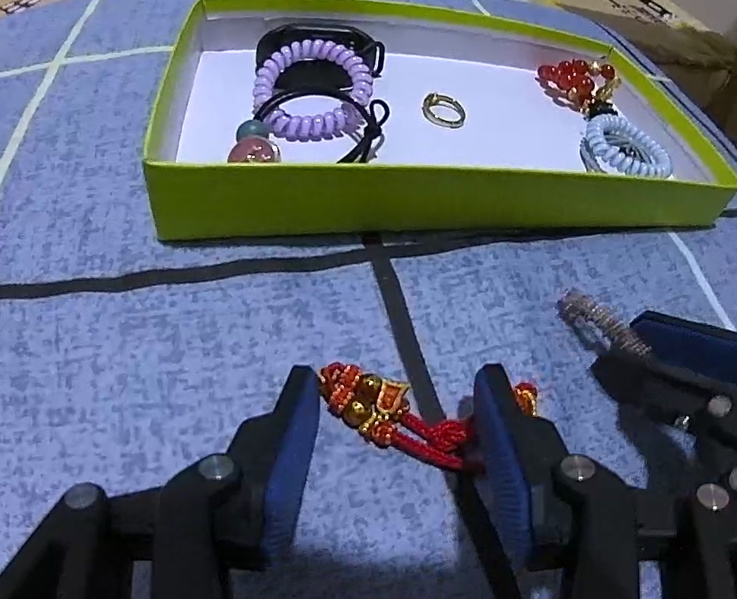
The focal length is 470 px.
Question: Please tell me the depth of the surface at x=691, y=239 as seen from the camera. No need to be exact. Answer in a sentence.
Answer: In this image, the depth of the surface at x=691, y=239 is roughly 20 centimeters.

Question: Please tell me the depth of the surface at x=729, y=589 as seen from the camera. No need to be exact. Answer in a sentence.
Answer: In this image, the depth of the surface at x=729, y=589 is roughly 4 centimeters.

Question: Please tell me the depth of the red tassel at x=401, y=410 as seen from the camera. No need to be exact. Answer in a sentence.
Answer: In this image, the depth of the red tassel at x=401, y=410 is roughly 13 centimeters.

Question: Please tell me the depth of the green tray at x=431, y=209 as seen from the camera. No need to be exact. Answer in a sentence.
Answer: In this image, the depth of the green tray at x=431, y=209 is roughly 16 centimeters.

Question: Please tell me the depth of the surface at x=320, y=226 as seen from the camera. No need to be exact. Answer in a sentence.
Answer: In this image, the depth of the surface at x=320, y=226 is roughly 15 centimeters.

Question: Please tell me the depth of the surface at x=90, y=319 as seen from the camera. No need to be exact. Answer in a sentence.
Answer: In this image, the depth of the surface at x=90, y=319 is roughly 13 centimeters.

